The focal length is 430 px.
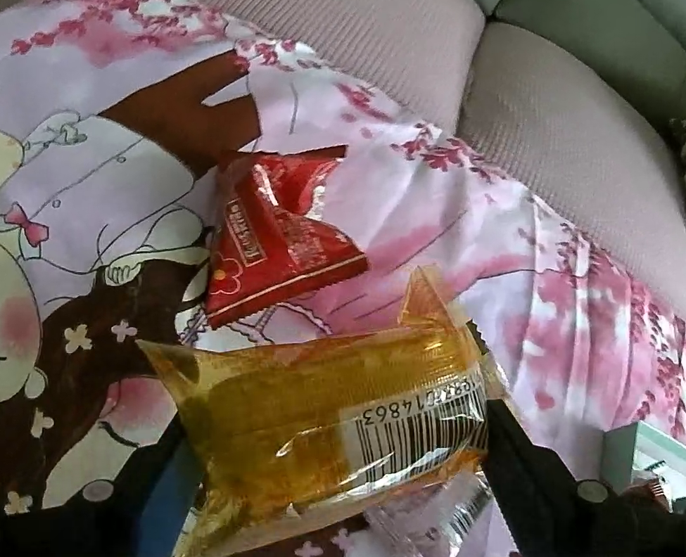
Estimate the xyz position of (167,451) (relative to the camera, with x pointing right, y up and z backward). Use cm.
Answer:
(-3.7, -3.6, -8.0)

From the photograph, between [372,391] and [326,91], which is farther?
[326,91]

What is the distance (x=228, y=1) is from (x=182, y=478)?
400 millimetres

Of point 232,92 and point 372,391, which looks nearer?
point 372,391

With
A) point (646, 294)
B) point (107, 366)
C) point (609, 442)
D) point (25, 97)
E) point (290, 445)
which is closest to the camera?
point (290, 445)

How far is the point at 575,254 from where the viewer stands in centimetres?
32.2

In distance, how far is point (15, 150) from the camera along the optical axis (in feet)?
0.558

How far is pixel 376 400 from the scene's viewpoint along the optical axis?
0.090 metres

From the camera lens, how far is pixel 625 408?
259 mm

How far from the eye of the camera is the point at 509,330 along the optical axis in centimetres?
24.8

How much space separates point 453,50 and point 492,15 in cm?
36.4

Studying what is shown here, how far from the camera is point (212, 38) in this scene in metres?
0.272

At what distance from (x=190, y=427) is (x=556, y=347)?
24.4cm

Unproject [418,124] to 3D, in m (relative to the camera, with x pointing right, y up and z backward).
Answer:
(0.058, 0.117, -0.312)

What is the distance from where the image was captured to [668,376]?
299mm

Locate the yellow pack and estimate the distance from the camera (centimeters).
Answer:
(329, 421), 8.7 centimeters

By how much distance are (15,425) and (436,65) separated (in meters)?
0.482

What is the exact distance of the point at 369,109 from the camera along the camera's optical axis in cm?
29.6
